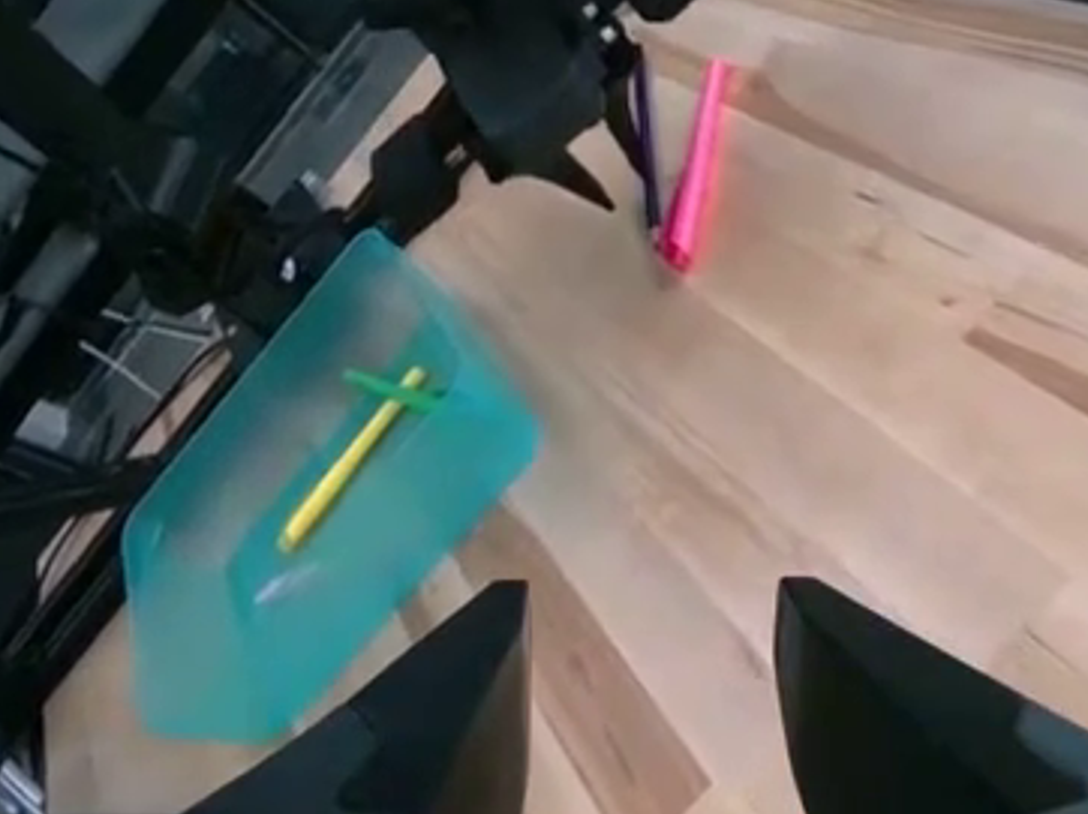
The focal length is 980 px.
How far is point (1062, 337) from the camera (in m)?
0.335
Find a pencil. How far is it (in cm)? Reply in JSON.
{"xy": [305, 515], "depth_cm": 58.9}
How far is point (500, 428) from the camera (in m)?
0.472
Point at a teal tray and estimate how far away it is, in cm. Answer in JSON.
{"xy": [259, 617], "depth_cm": 58.2}
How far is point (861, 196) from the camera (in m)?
0.424
